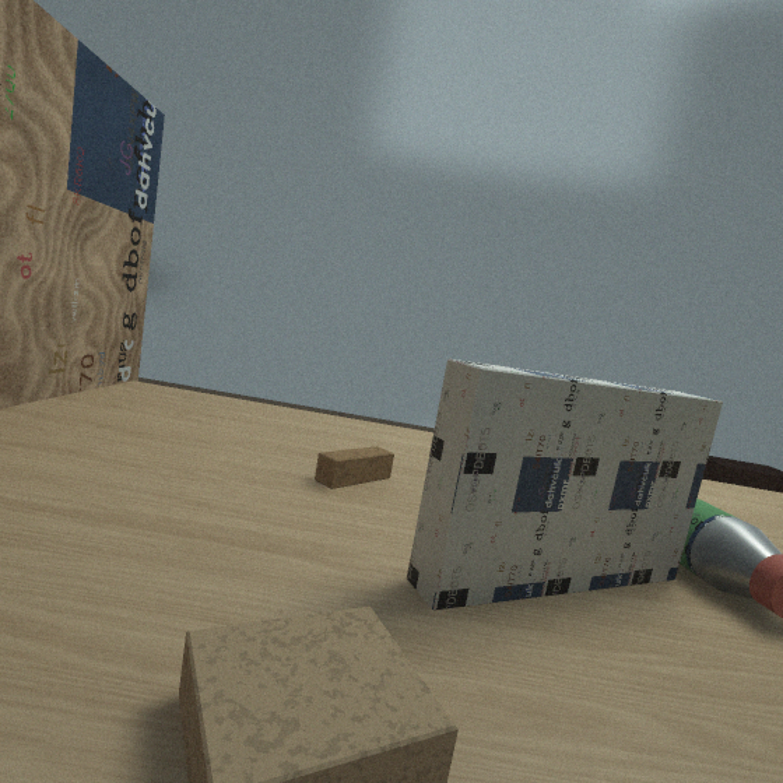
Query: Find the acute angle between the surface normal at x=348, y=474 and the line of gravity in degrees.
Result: 90°
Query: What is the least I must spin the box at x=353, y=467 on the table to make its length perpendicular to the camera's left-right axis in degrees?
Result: 41°
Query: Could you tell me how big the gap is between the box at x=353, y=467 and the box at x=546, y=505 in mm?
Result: 120mm
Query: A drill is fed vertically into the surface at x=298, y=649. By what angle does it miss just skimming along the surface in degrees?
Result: 90°
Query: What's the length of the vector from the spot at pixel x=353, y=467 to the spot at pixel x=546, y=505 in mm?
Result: 161mm
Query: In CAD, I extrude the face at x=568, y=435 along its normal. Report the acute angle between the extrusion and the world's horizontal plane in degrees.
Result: 0°
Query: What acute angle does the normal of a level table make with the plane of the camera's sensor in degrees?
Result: 8°
